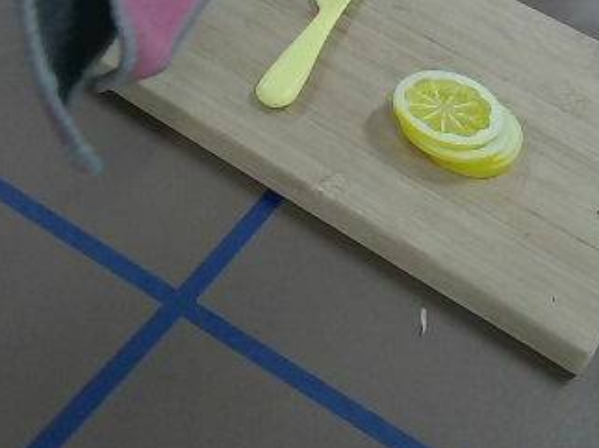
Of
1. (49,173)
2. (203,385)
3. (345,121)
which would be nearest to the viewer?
(203,385)

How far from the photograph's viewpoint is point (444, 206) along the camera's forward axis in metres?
0.426

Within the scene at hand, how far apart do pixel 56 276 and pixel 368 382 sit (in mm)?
144

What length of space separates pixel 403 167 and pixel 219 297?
119mm

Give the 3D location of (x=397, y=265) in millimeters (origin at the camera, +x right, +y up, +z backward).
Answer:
(47, -20, -414)

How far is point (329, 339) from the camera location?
0.383 m

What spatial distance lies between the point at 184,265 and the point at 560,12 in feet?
1.112

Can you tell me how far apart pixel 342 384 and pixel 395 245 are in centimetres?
7.5

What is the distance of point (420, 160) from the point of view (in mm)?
444

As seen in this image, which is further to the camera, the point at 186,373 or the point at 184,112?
the point at 184,112

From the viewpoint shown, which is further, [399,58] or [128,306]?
[399,58]

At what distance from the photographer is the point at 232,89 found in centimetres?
45.5

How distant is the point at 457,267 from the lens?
0.402 metres

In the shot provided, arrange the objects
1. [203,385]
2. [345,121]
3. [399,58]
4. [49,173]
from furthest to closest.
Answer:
[399,58] → [345,121] → [49,173] → [203,385]

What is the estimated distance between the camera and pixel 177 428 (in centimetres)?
34.6

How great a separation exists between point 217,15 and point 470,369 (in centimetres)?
24.9

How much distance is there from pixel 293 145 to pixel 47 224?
0.126 metres

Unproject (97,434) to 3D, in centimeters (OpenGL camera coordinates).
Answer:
(-7.8, -8.1, -34.0)

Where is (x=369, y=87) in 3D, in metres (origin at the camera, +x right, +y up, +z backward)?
(0.039, 0.076, -0.475)

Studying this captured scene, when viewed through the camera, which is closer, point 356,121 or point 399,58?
point 356,121

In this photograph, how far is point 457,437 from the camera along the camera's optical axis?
0.363 m

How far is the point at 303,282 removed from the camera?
0.401m

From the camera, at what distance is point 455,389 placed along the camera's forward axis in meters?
0.378
